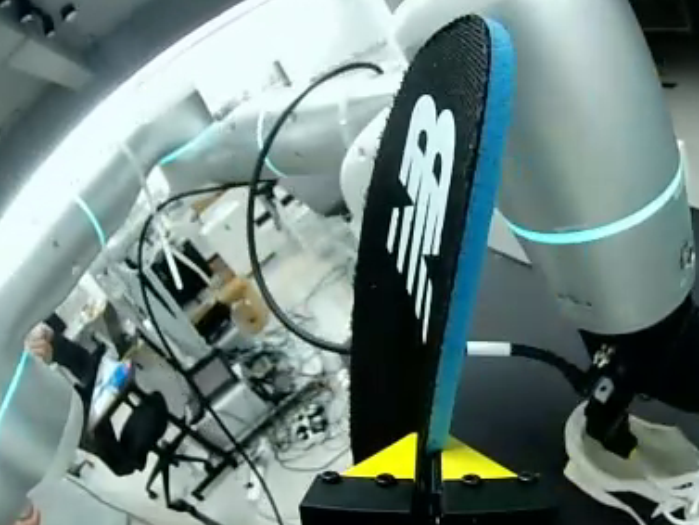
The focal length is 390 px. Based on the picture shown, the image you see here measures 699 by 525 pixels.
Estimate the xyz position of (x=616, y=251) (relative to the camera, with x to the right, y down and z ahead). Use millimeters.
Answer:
(114, -7, 141)

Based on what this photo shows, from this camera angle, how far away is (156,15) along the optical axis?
348.3 centimetres

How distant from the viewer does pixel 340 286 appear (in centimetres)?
273.8

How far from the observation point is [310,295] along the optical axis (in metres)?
2.90

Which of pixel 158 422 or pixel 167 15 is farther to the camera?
pixel 167 15

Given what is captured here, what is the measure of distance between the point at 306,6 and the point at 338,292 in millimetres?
3572

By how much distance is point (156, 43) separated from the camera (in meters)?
3.62

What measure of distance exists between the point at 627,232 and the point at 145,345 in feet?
8.53

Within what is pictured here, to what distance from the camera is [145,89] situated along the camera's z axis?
3.78 metres

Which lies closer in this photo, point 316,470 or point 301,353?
point 316,470

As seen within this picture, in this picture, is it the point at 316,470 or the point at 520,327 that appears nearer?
the point at 520,327

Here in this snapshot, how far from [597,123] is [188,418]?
85.51 inches

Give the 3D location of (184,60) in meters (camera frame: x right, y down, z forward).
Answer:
(-1.997, -2.302, 3.818)

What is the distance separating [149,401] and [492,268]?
216.5 cm

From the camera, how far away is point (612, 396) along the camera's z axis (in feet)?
0.72

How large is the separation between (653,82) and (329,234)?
328.3 cm

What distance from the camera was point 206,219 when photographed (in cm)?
402.6

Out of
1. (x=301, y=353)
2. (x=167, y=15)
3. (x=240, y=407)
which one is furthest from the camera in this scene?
(x=167, y=15)

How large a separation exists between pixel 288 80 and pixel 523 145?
1632 millimetres

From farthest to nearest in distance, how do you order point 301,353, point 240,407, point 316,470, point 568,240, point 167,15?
1. point 167,15
2. point 301,353
3. point 240,407
4. point 316,470
5. point 568,240

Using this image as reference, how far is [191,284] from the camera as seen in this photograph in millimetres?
4348

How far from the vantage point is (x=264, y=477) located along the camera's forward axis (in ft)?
5.63

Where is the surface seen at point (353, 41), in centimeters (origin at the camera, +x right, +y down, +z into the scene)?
(-7.9, -271.0, 431.5)
